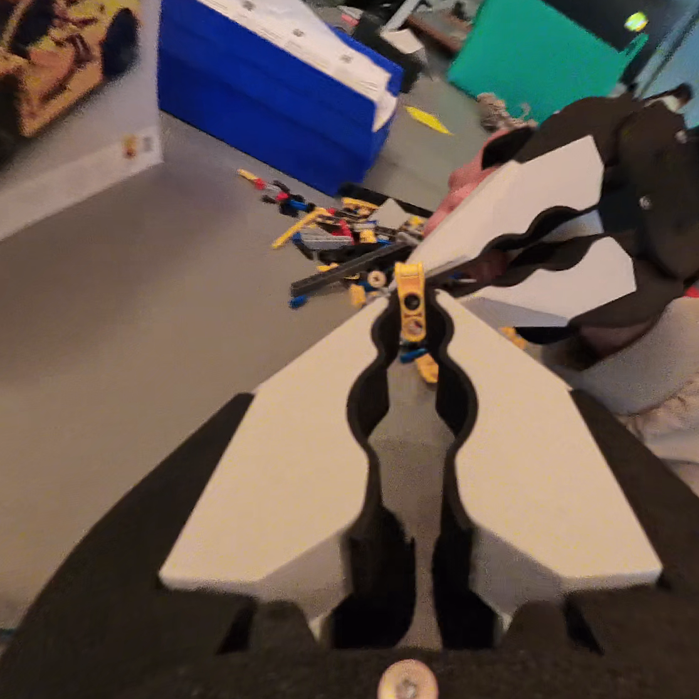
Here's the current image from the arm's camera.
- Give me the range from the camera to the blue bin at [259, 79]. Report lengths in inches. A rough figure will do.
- 17 inches
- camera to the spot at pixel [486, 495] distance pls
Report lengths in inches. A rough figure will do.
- 3 inches
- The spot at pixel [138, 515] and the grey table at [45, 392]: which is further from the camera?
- the grey table at [45, 392]
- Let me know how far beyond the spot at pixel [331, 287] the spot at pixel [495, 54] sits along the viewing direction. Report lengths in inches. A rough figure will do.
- 33 inches
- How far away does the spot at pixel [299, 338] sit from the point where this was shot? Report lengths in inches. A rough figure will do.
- 13 inches
